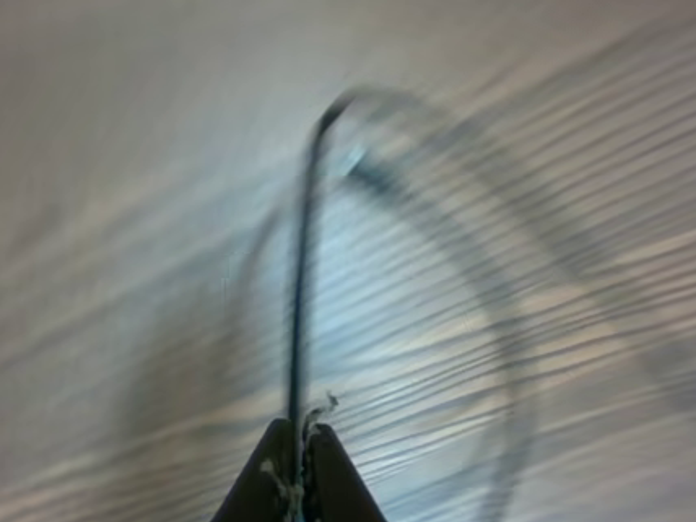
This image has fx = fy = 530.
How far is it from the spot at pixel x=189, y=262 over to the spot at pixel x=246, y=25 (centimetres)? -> I get 13.4 centimetres.
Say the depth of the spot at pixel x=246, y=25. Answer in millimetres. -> It's 285 millimetres away.
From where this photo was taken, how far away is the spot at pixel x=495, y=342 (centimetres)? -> Approximately 28.9 centimetres.
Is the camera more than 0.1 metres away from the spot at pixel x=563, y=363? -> yes
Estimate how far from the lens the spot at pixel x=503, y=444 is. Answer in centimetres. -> It's about 28.3 centimetres away.
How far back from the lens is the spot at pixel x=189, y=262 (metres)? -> That's 0.266 metres.
